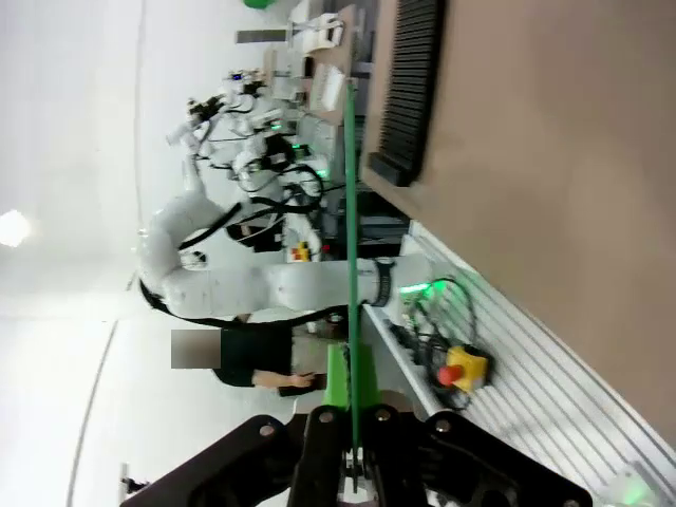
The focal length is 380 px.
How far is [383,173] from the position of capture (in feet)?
2.50

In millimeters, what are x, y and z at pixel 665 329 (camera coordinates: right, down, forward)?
(295, 61, 249)

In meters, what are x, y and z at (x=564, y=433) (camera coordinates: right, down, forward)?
(0.377, 0.289, 0.514)

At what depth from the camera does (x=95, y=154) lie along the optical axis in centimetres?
430.7

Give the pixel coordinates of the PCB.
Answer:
[349, 201]

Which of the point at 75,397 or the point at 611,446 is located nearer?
the point at 611,446

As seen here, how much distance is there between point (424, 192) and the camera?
69.2 cm

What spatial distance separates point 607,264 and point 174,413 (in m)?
3.49

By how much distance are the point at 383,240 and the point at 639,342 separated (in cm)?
206.6

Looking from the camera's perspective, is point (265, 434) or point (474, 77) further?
point (474, 77)

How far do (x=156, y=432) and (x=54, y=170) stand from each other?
3892 mm

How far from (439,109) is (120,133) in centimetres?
503.6

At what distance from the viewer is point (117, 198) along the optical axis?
4722 millimetres

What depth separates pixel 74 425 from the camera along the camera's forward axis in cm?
250.9

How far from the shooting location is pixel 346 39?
5.153 feet

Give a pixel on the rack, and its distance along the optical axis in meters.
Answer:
(407, 83), 0.682 meters

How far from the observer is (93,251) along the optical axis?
16.086ft

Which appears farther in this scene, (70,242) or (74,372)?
(70,242)

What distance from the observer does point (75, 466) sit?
219.2 cm
